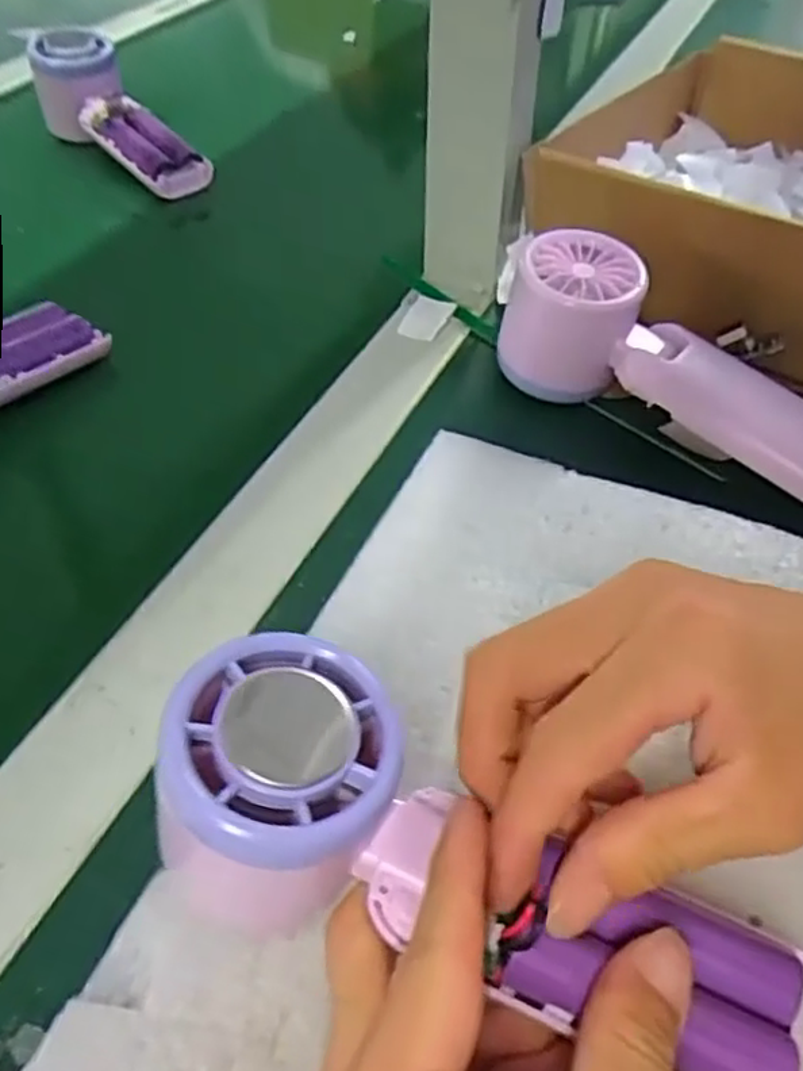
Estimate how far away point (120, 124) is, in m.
0.523
